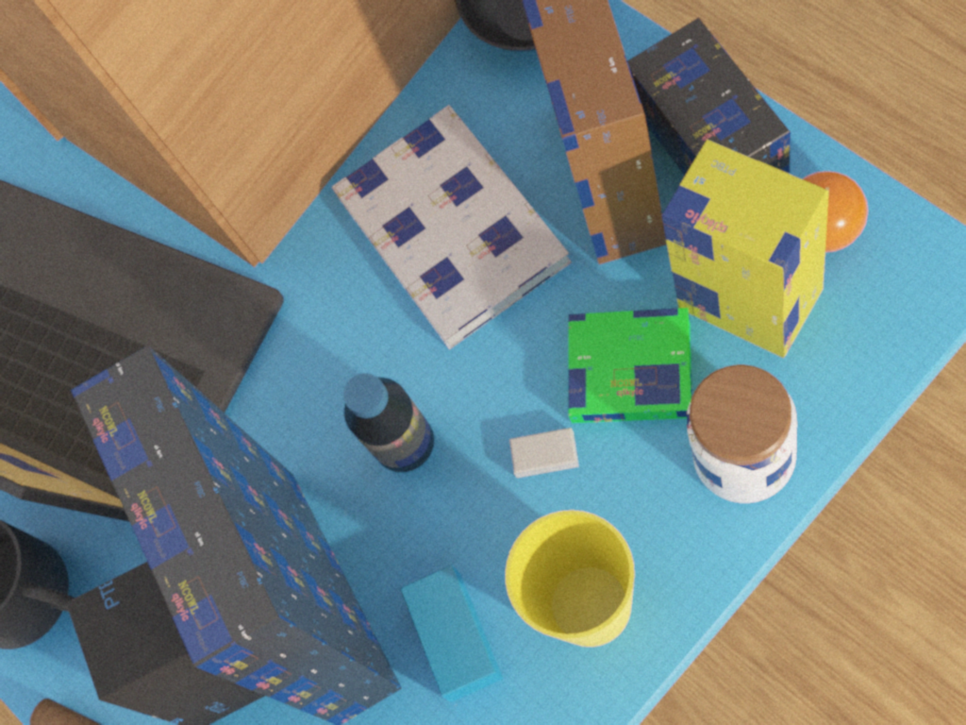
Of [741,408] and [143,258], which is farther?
[143,258]

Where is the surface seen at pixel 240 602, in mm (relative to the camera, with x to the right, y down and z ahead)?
(-139, 137, 827)

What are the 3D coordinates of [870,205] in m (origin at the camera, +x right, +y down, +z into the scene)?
(0.307, -0.124, 1.148)

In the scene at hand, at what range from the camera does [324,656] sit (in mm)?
925

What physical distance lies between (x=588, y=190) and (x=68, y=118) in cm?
45.1

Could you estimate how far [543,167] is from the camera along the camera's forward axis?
1216 mm

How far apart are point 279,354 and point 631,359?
0.970ft

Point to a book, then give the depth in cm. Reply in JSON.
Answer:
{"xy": [451, 227], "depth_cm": 119.2}

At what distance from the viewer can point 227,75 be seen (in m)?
1.060

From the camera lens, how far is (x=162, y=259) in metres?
1.243

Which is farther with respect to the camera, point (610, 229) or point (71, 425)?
point (71, 425)

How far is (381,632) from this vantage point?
110.3cm

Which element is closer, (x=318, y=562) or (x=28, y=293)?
(x=318, y=562)

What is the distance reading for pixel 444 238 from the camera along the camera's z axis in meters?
1.190

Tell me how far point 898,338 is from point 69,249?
0.701 m

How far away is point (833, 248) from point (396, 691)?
0.472m

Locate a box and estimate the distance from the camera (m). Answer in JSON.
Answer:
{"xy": [232, 545], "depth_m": 0.840}

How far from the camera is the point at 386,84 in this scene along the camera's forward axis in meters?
1.243

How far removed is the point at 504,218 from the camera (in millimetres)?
1186
